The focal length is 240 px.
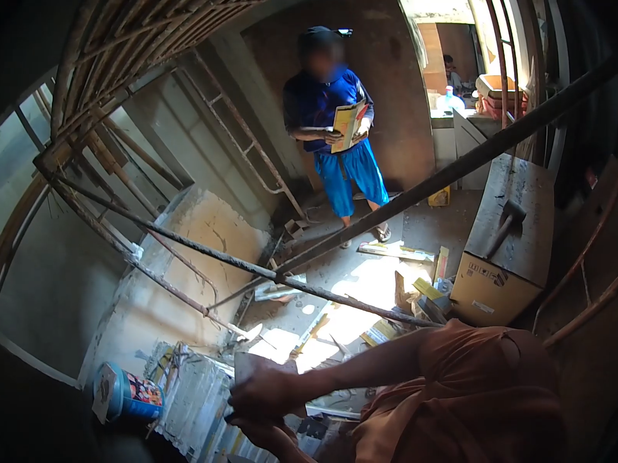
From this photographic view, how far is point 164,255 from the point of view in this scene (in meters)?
1.316

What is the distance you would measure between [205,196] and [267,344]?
1161 mm

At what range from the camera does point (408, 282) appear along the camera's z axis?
1.486 m

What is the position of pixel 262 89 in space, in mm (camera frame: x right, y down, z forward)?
(-373, -1182, 1685)

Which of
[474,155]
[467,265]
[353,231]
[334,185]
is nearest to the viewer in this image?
[474,155]

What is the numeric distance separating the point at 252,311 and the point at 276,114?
67.34 inches

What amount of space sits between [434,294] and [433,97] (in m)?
2.530

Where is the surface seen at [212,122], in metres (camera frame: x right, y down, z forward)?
(-0.659, -0.759, 1.427)

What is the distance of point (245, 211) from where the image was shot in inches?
76.31

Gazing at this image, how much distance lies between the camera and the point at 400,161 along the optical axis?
177.2 cm

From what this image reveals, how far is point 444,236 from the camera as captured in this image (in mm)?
1585

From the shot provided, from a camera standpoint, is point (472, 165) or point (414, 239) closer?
point (472, 165)

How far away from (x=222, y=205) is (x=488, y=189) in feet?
5.673

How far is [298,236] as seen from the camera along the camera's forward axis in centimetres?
211.7

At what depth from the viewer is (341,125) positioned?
3.215 feet

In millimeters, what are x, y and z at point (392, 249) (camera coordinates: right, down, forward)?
(614, 127, 1674)

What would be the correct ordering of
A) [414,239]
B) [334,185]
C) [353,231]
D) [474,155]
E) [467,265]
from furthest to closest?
[414,239] → [334,185] → [467,265] → [353,231] → [474,155]

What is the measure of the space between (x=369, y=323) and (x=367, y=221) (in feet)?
4.140

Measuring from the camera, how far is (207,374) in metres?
0.974

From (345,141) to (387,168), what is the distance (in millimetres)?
963

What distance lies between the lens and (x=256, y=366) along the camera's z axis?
1.364 feet

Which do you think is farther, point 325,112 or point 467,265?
point 325,112
